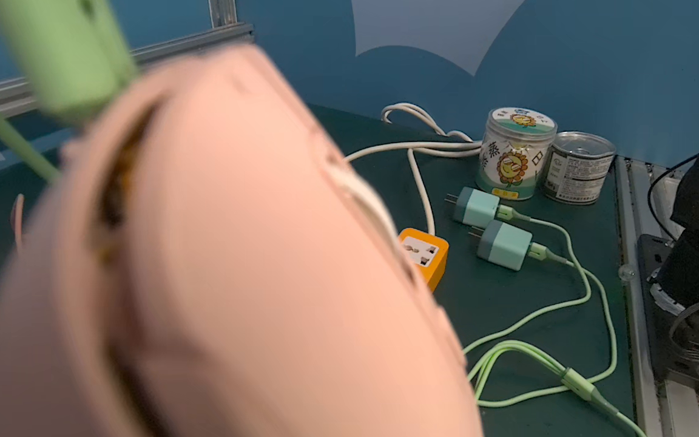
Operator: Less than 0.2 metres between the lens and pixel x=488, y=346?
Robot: no
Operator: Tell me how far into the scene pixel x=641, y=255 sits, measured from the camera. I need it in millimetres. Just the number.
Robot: 415
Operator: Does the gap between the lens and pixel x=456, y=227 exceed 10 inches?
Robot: yes
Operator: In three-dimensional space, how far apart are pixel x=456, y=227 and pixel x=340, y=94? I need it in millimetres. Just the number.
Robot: 395
